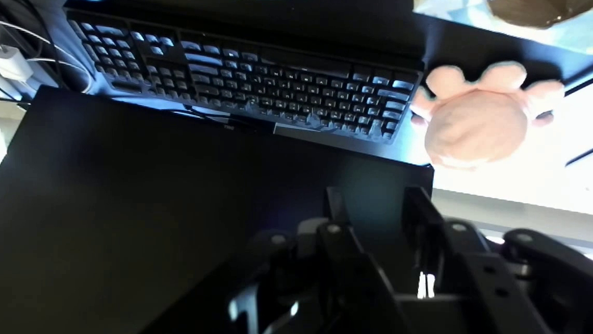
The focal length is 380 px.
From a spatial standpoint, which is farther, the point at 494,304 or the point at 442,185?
the point at 442,185

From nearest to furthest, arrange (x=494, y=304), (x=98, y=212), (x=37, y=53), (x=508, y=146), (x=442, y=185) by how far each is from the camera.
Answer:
(x=494, y=304) < (x=508, y=146) < (x=98, y=212) < (x=37, y=53) < (x=442, y=185)

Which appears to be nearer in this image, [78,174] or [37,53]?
[78,174]

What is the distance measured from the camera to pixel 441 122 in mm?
423

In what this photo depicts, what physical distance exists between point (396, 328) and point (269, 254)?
47mm

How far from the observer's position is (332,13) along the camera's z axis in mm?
389

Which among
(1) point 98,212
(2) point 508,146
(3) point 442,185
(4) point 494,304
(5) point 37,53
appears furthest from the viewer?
(3) point 442,185

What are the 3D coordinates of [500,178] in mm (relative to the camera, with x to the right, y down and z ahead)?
(340, 20, 630)

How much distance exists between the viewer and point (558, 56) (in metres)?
0.380

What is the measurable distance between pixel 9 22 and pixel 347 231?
1.800 ft

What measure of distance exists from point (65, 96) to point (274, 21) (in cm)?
29.3

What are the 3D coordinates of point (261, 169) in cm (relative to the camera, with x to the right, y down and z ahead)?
(-4.1, 0.3, 45.7)

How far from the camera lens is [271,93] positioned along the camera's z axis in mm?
476

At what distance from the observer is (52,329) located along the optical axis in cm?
40.0

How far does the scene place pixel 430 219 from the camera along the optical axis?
0.135 m

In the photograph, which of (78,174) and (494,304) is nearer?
(494,304)

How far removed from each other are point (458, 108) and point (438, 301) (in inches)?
14.28

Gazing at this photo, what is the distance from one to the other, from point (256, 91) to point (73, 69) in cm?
26.3

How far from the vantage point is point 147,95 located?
20.91 inches

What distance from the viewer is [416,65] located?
1.334ft

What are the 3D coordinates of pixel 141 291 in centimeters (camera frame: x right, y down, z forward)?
(-16.6, 13.3, 41.1)

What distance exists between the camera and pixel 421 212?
0.465 feet

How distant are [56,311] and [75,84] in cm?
32.2
